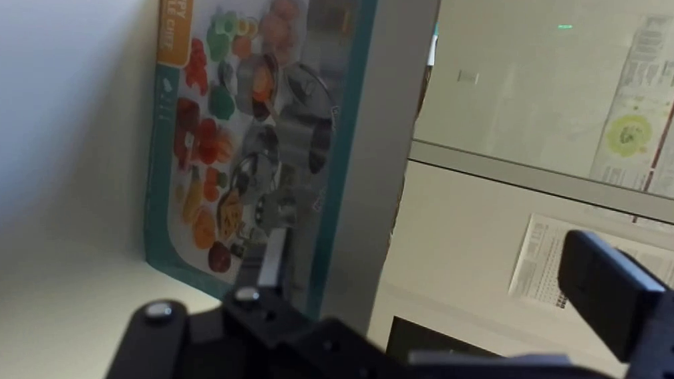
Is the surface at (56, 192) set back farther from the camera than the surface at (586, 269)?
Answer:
yes
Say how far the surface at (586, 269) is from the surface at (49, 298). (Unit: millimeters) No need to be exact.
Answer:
318
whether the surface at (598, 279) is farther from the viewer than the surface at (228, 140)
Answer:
no
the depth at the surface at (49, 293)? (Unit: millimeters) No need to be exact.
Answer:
318
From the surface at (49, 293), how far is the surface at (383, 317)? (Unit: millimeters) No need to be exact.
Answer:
3279
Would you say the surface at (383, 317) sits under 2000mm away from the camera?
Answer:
no
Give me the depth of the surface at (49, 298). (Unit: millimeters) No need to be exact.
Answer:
319
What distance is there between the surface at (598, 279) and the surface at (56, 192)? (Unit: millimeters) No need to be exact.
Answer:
300
